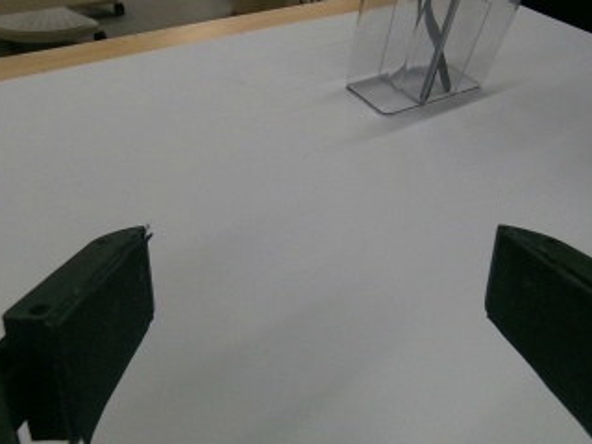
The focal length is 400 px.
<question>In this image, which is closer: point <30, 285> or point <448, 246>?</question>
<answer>point <30, 285></answer>
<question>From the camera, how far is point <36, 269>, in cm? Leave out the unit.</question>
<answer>21.0</answer>
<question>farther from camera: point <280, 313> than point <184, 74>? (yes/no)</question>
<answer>no</answer>
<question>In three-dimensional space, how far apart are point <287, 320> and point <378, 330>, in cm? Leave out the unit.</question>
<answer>4.6</answer>
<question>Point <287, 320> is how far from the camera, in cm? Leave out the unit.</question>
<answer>20.3</answer>
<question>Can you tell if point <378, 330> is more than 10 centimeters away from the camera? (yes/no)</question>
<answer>yes</answer>
